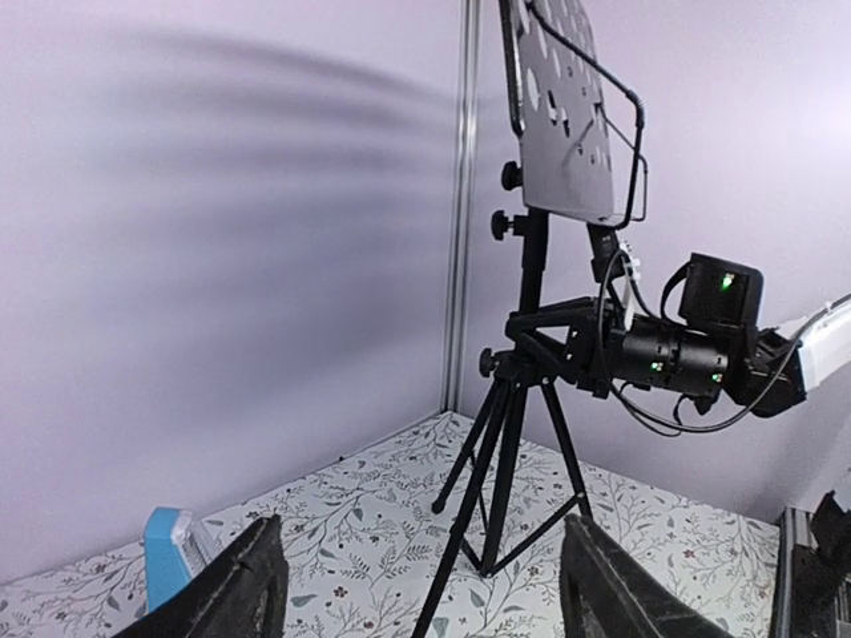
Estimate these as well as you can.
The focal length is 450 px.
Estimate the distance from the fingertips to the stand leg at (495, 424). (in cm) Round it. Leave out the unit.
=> 34
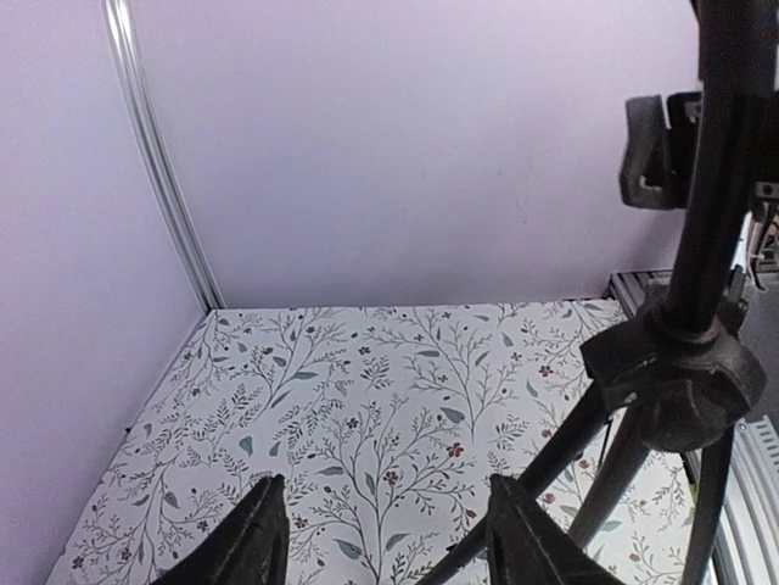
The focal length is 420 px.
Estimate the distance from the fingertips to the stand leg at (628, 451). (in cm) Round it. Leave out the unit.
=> 12
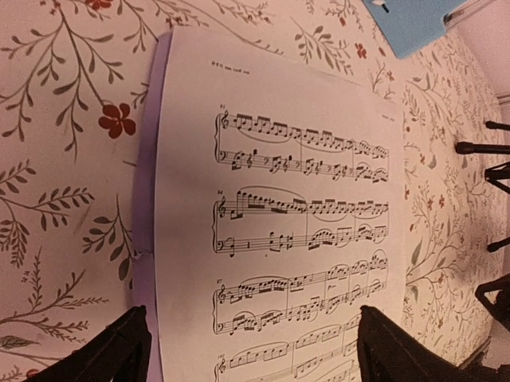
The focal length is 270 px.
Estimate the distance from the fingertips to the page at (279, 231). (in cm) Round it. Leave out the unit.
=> 7
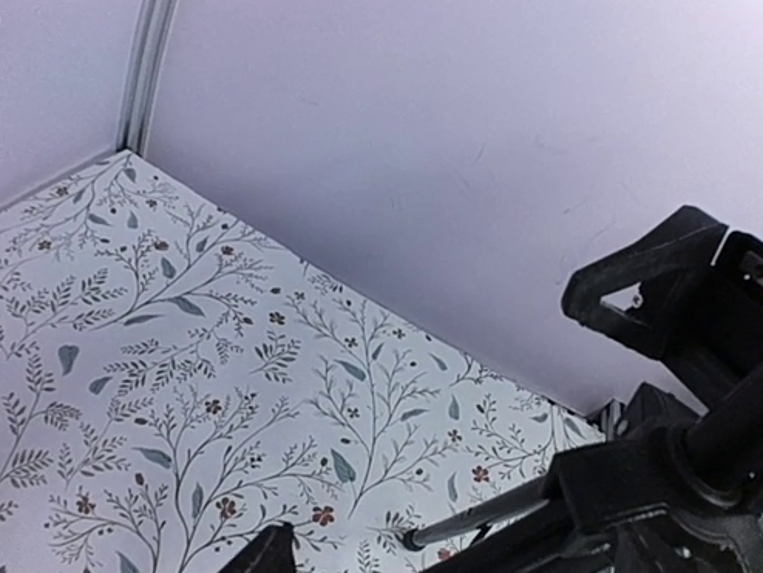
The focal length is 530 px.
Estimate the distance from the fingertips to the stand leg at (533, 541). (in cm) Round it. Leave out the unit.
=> 3
